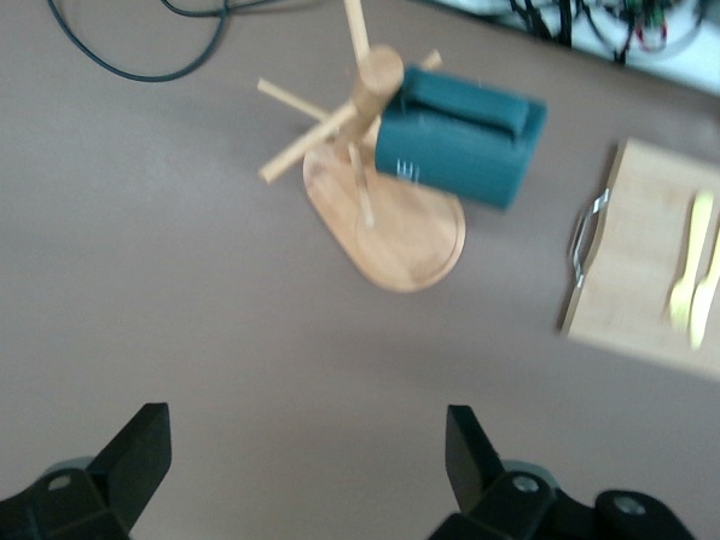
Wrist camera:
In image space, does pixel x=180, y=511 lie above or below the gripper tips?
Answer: below
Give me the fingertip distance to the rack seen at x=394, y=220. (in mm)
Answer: 393
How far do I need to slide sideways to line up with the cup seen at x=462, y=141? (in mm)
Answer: right: 86
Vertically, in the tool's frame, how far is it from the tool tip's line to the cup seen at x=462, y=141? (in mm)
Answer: up: 120
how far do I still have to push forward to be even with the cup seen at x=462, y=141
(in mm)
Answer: 132
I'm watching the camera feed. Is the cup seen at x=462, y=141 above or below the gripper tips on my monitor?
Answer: above
